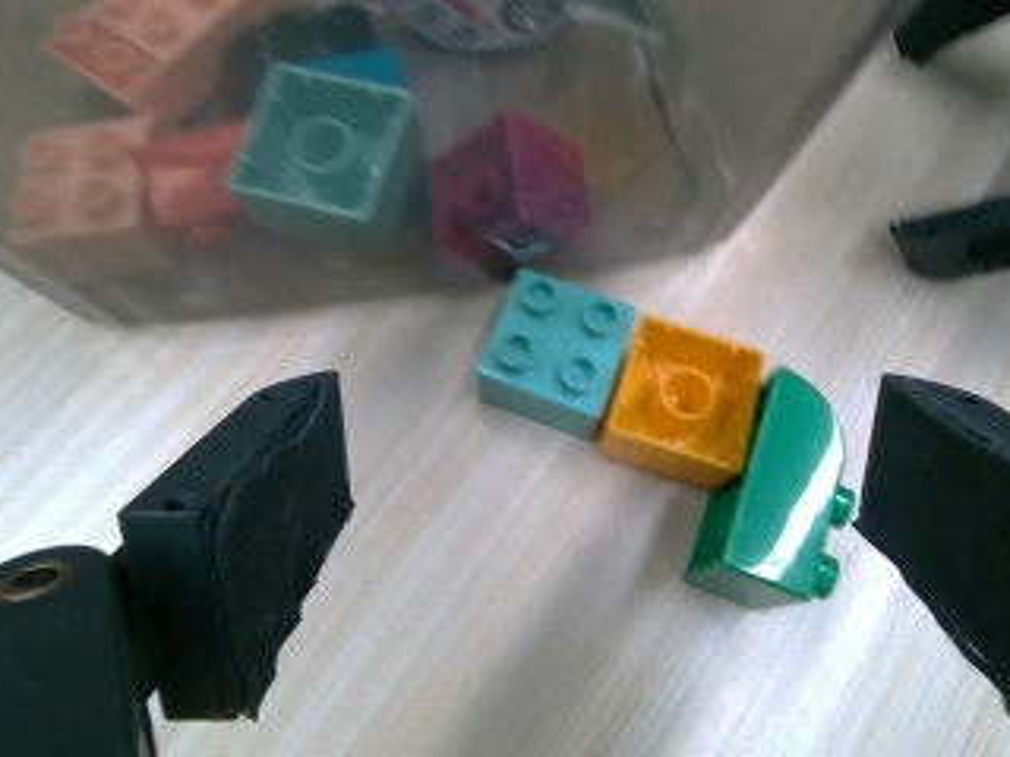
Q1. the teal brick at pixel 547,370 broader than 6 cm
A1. nope

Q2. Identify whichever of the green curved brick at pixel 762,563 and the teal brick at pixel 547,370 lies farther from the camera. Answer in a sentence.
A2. The teal brick sits farther back.

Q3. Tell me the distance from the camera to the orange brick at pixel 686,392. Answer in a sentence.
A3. It's about 16.8 cm away.

